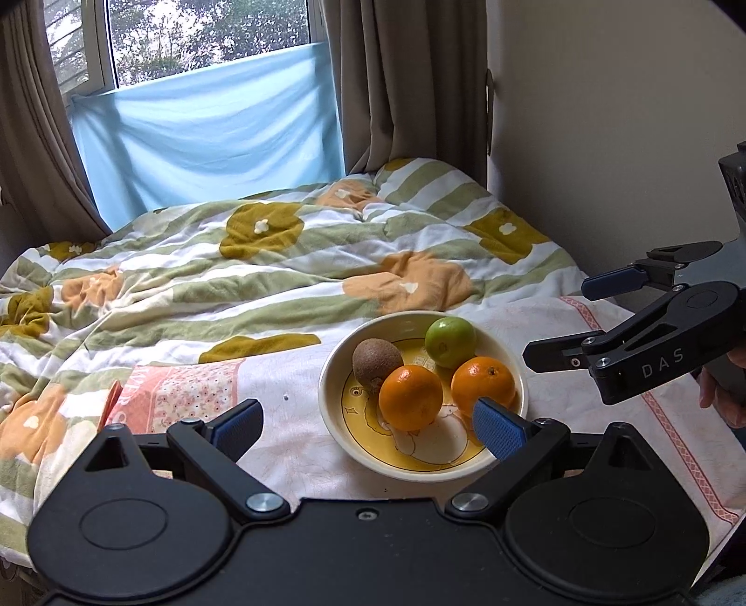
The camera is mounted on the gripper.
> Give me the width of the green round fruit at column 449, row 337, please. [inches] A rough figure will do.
Around 2 in
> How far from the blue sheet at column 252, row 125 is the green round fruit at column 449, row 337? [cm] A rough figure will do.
Around 136 cm
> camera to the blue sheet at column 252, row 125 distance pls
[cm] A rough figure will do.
Around 124 cm
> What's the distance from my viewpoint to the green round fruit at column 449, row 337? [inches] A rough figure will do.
Around 14 in
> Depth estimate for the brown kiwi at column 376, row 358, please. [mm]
Around 332 mm
